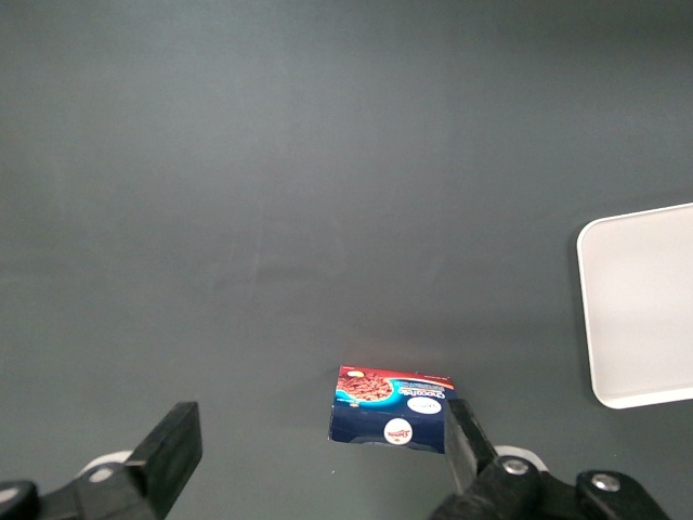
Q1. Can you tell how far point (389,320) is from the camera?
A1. The depth is 58.6 cm.

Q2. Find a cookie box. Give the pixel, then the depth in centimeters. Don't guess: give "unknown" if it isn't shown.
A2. (391,406), 49.5 cm

